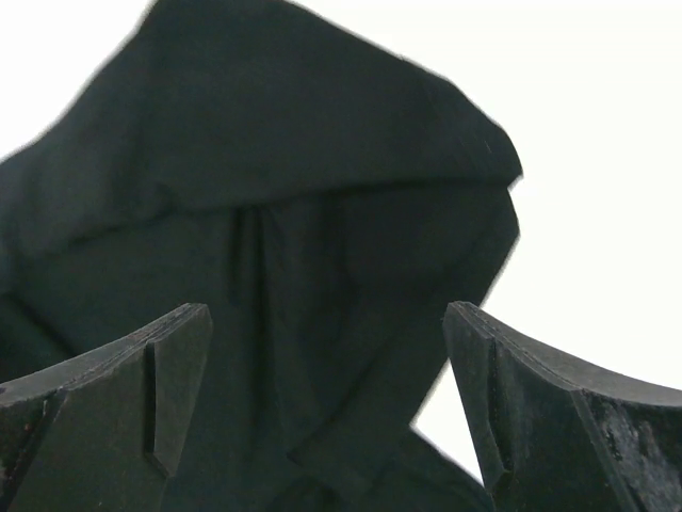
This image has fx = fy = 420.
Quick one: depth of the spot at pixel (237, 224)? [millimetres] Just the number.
267
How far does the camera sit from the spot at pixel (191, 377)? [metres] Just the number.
0.130
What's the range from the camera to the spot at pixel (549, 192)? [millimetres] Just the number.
225
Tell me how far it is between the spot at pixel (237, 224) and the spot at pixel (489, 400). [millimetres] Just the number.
200
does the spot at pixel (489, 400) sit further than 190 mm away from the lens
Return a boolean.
false
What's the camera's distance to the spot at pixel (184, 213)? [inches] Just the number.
10.9
